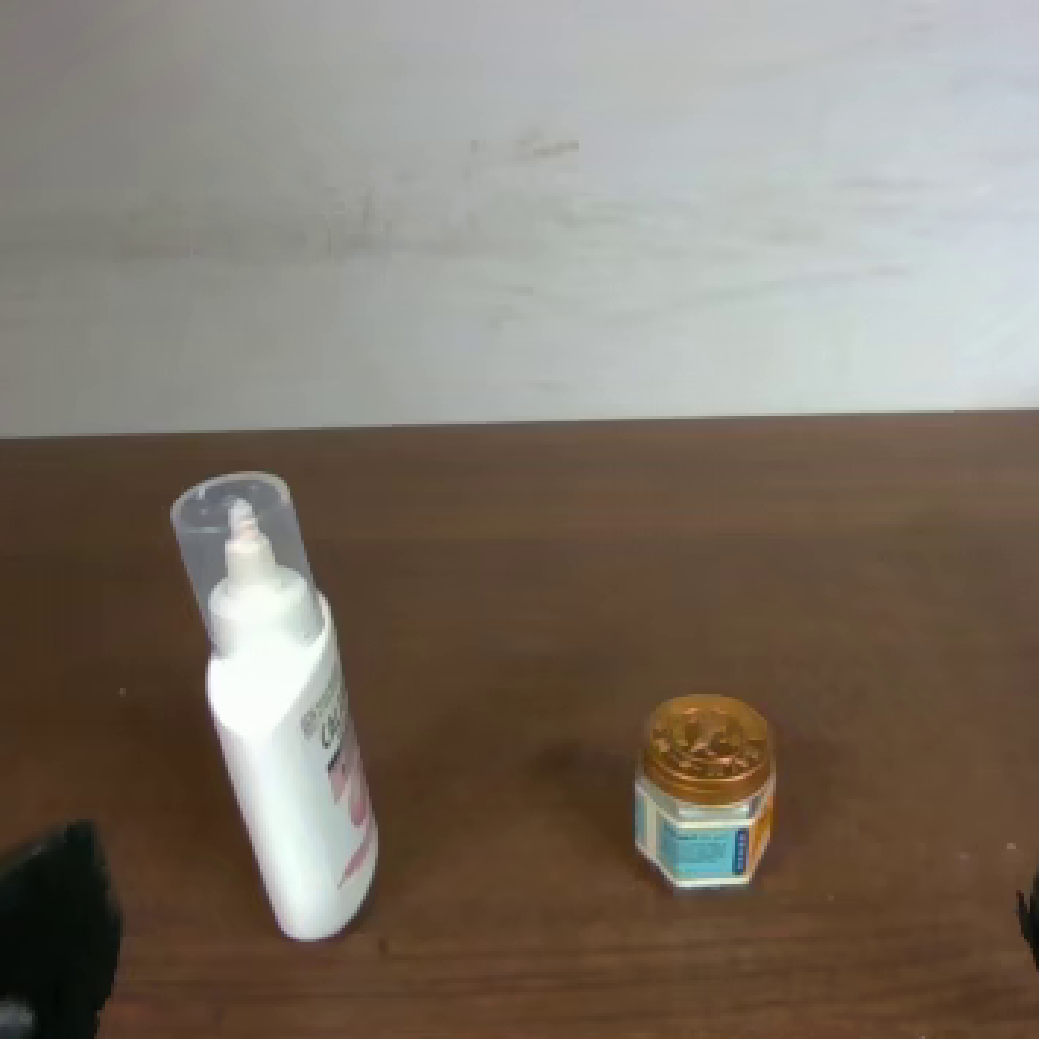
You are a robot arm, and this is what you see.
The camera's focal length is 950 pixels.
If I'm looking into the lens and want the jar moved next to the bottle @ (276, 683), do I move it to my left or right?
right
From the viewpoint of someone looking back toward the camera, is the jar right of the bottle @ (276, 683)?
no
